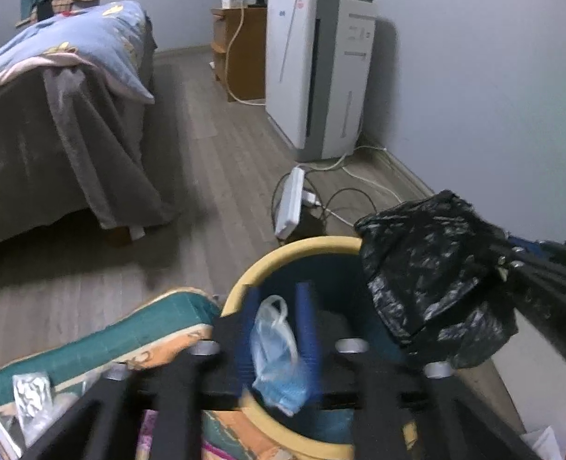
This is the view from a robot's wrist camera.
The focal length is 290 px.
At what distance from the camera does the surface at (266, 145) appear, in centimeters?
104.4 centimeters
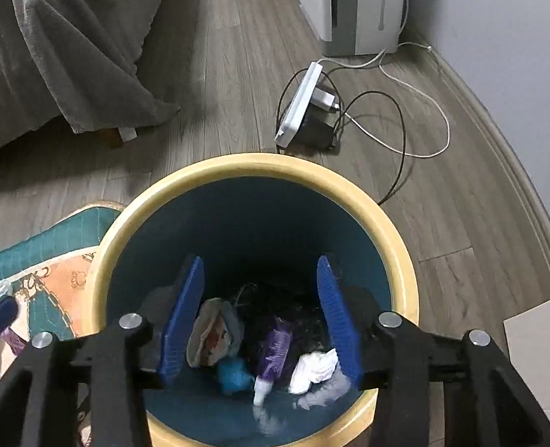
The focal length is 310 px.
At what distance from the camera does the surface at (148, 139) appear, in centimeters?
66.5 centimeters
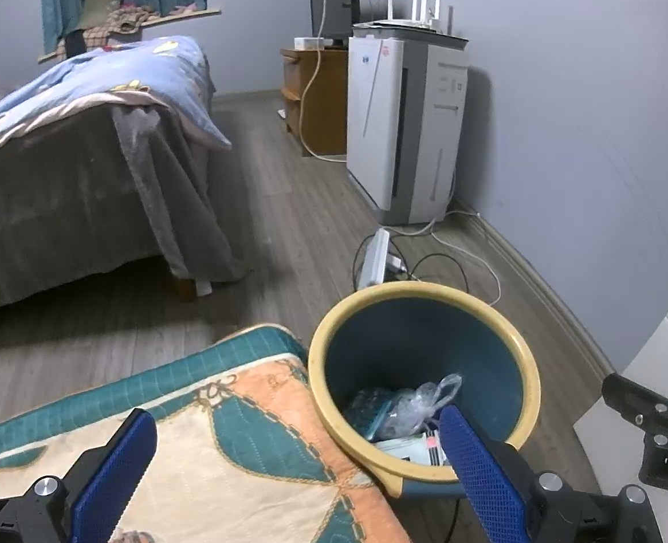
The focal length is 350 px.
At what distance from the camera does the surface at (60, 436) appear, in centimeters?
26.7 centimeters
